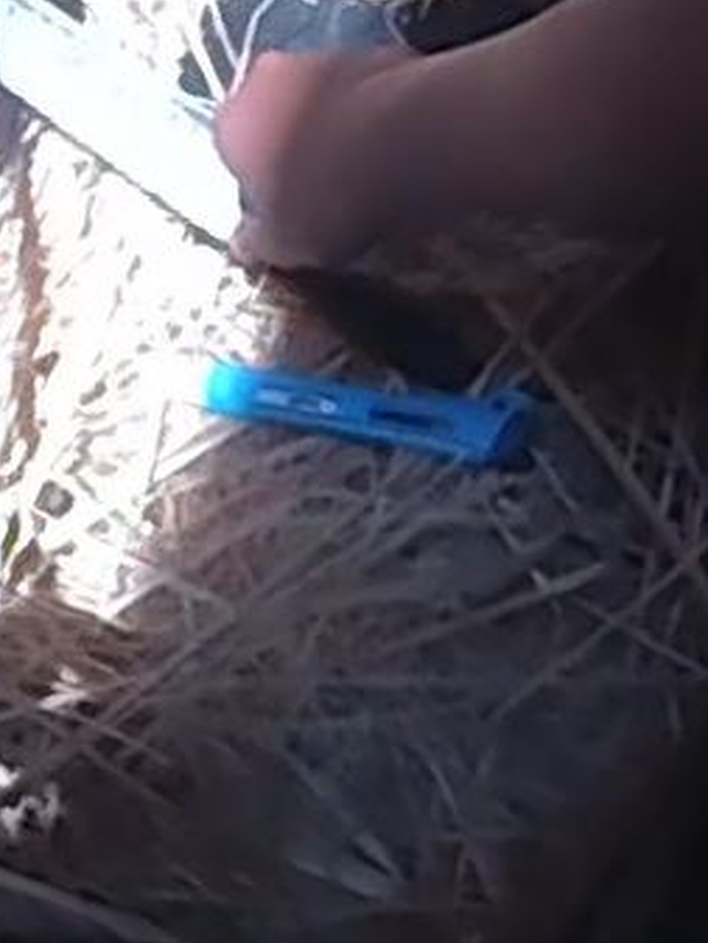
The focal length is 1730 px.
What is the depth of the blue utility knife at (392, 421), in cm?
75.7
